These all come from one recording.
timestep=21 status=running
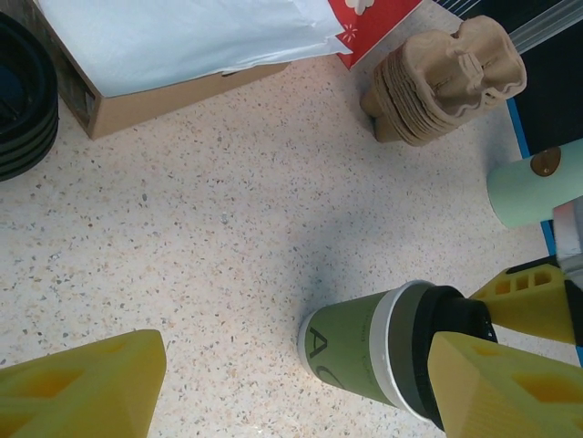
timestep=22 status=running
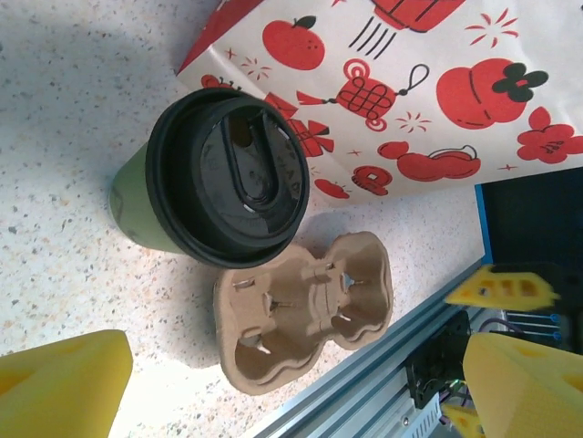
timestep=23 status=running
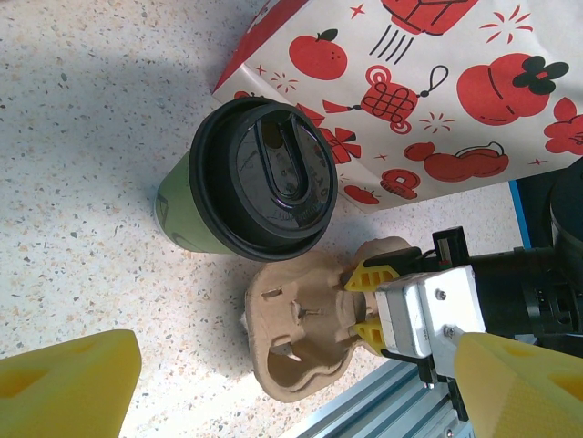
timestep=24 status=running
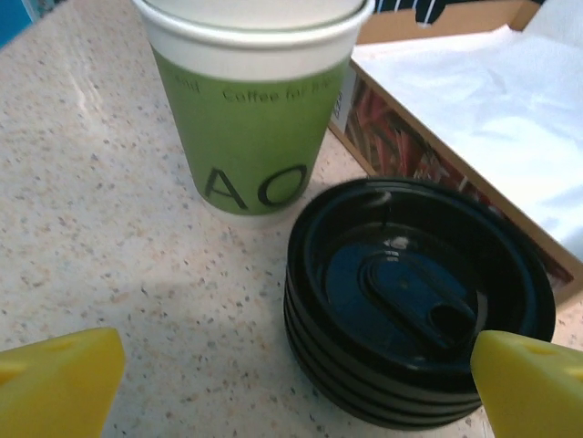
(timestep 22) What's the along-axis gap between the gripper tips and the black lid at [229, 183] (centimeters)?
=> roughly 7.7 centimetres
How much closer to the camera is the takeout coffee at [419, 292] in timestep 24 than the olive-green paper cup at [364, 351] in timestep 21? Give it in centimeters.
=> 9.2 centimetres
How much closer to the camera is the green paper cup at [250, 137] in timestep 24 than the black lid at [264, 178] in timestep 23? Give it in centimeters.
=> 3.6 centimetres
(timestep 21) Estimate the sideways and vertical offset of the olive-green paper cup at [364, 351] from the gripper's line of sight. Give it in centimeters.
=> right: 4.4 centimetres, then down: 10.5 centimetres
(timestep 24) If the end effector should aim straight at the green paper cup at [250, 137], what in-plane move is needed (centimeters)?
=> left: 1.8 centimetres, then up: 3.9 centimetres
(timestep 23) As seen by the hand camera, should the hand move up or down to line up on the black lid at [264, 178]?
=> up
